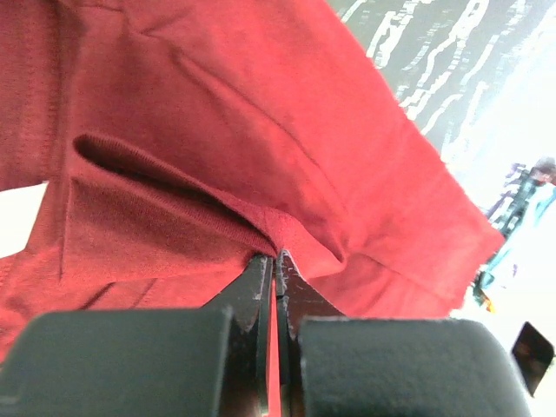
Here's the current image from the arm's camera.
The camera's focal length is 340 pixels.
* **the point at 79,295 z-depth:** 160 mm
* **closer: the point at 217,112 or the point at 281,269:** The point at 281,269
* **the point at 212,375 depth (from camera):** 34 mm
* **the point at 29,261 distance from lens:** 141 mm
